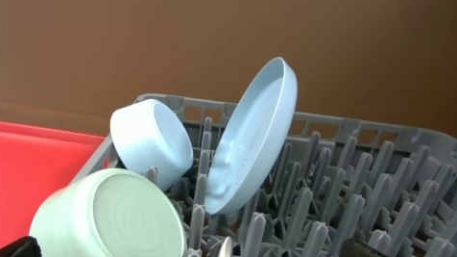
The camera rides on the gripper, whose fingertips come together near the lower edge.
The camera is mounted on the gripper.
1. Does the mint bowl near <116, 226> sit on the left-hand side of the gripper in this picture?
Yes
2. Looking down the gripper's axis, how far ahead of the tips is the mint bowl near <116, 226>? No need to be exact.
4 inches
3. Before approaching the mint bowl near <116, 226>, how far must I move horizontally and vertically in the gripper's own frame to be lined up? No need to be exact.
2 inches left, 3 inches down
